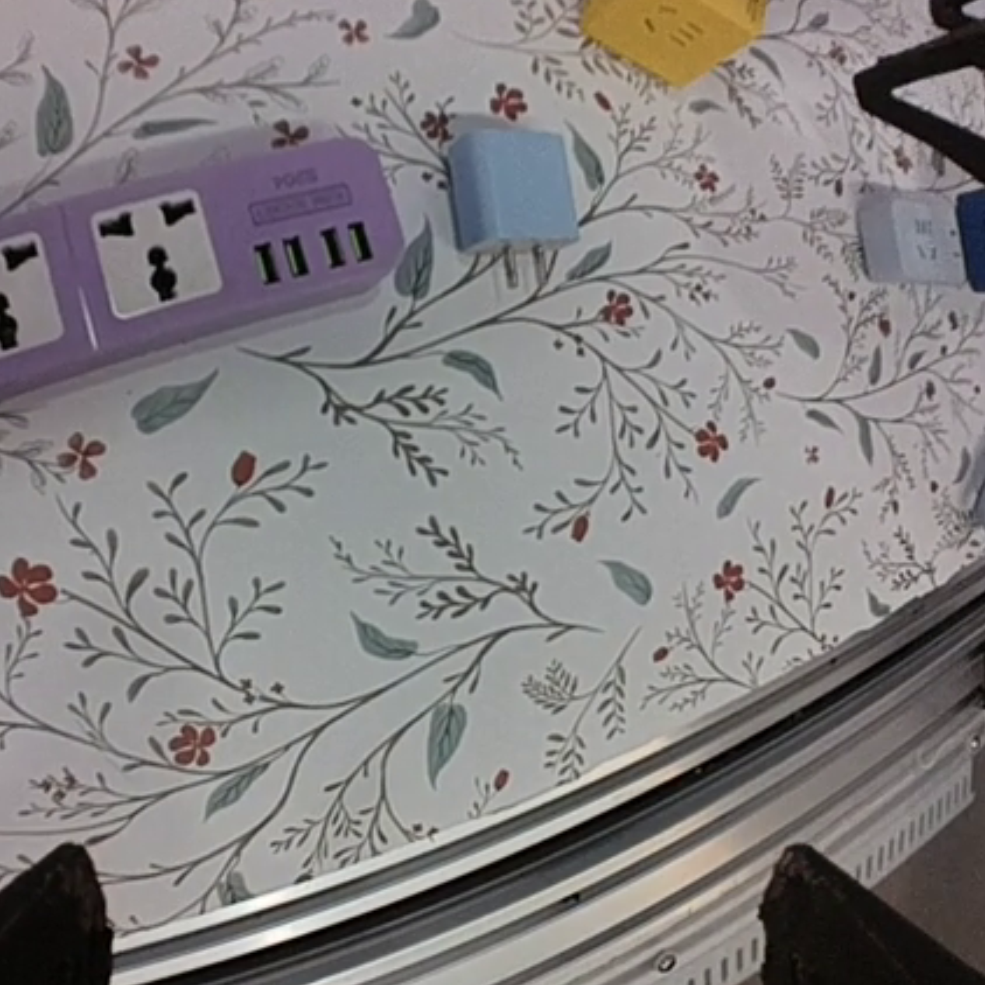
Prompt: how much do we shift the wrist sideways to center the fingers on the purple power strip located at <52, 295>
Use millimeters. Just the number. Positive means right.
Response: -111

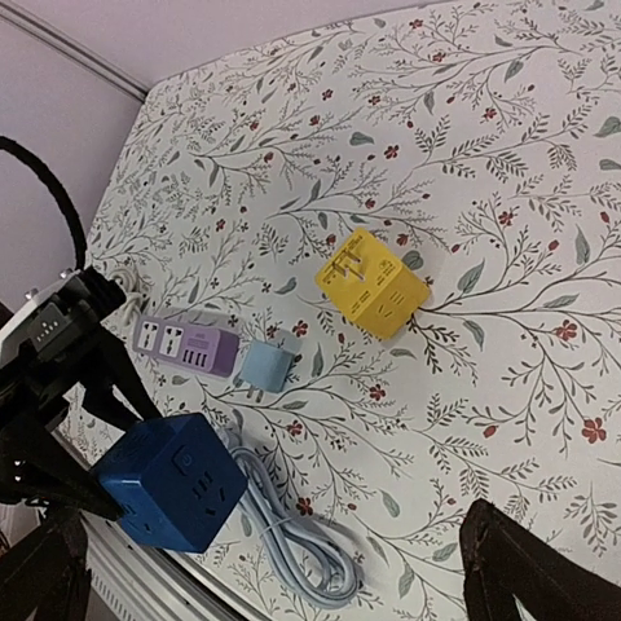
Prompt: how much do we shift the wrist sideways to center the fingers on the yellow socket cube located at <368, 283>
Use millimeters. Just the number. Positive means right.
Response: 74

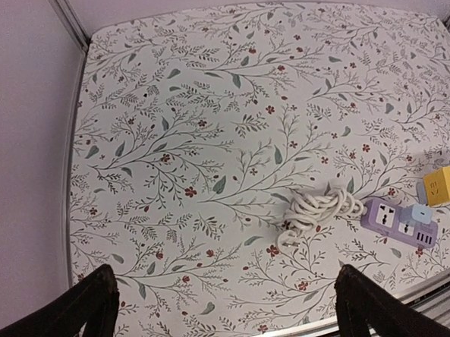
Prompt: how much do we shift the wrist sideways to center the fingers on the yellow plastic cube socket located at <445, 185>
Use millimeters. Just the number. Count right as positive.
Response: 366

